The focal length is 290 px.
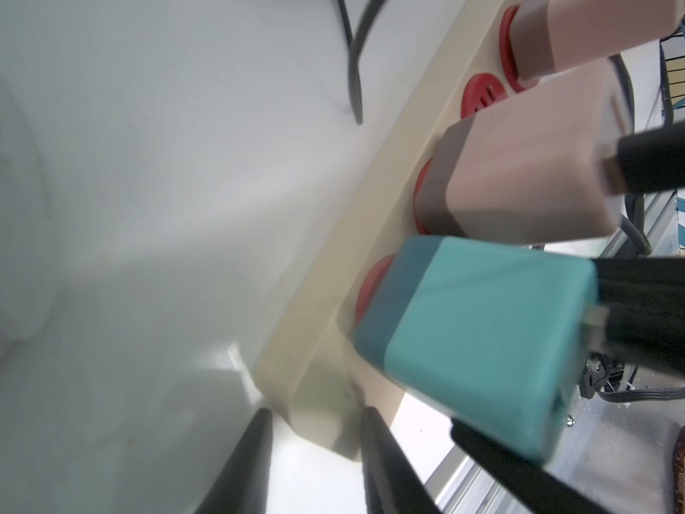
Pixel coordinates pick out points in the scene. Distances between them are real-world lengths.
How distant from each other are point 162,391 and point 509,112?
0.442 ft

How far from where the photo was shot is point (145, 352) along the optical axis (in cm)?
8.4

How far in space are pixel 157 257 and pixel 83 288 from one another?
0.80 inches

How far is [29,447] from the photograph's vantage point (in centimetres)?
6.9

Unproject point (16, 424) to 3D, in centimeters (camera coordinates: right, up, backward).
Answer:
(-8.6, -4.1, -6.8)

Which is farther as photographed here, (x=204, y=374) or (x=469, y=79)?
(x=469, y=79)

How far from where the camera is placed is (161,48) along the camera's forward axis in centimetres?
8.0

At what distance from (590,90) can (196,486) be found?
0.159 m

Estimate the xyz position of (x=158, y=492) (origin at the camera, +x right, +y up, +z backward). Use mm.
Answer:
(-60, -71, -88)

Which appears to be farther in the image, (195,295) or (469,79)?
(469,79)

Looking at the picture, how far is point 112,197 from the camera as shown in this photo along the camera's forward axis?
7.6 cm

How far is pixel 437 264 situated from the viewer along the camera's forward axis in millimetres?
86

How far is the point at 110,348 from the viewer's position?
79 mm

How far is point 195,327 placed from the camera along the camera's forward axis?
0.302 feet

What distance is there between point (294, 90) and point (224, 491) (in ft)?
0.378

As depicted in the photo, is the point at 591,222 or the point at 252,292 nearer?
the point at 591,222

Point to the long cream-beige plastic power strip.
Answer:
[353,249]

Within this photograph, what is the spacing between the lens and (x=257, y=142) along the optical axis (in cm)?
9.9
